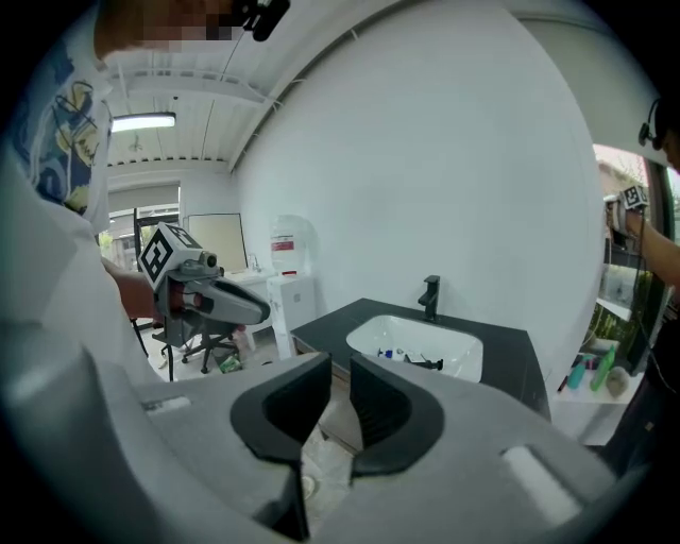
point-to-point distance the surface at x=307, y=132–the surface at x=312, y=379 - 149.3 cm
the surface at x=289, y=292 z distance from camera - 106.2 cm
the surface at x=271, y=352 behind the surface at x=304, y=254 (depth) - 37.0 cm
